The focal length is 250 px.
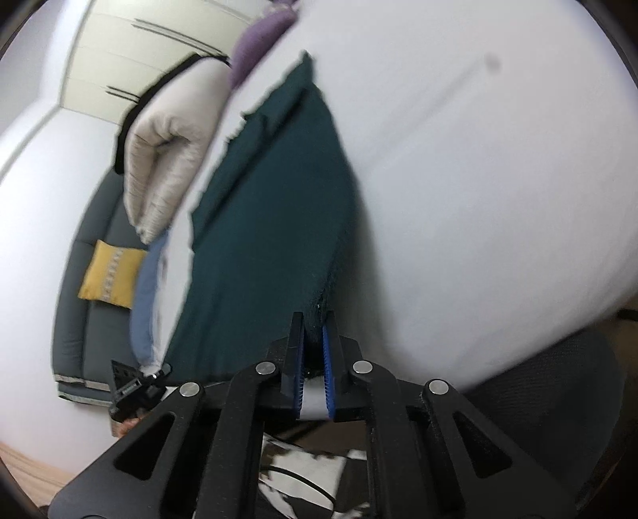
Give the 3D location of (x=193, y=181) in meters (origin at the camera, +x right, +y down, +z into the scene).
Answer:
(-0.508, -0.318, 0.902)

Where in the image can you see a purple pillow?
(259, 36)

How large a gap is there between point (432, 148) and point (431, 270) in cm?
10.3

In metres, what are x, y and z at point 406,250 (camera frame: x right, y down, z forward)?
(0.070, -0.005, 0.176)

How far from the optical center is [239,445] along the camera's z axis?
0.155 ft

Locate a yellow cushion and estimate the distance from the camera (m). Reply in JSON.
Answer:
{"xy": [109, 275], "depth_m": 1.128}

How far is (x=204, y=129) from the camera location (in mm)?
776

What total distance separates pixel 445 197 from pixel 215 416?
189 millimetres

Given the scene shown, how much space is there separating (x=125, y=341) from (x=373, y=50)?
171.8 cm

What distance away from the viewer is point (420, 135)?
18.2cm

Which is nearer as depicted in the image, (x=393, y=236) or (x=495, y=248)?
(x=495, y=248)

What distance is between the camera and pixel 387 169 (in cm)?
20.4

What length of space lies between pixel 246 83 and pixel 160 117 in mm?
365

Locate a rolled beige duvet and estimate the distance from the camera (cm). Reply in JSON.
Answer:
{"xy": [163, 159], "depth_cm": 92.6}

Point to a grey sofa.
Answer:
(92,319)

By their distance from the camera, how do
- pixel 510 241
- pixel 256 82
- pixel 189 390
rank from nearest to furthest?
pixel 189 390, pixel 510 241, pixel 256 82

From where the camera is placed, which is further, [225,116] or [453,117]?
[225,116]

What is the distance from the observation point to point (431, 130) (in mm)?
175

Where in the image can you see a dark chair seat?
[558, 383]

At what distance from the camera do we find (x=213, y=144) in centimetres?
77.0

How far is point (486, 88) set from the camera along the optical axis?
5.32 inches

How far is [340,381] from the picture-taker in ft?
0.25
